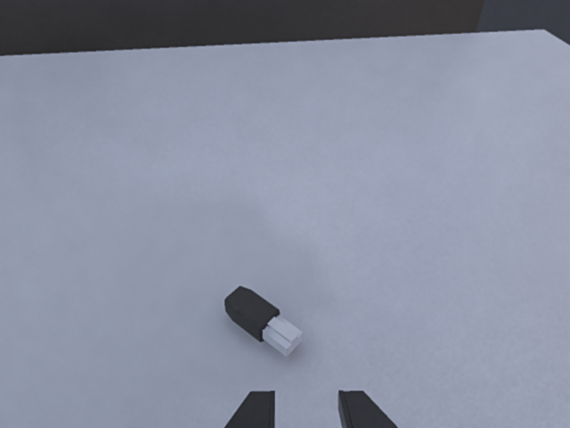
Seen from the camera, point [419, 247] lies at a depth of 26 centimeters.
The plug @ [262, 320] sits 21 centimeters from the camera.
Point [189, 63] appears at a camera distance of 44 centimeters.
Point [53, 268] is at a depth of 25 centimeters.
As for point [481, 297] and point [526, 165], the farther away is point [526, 165].
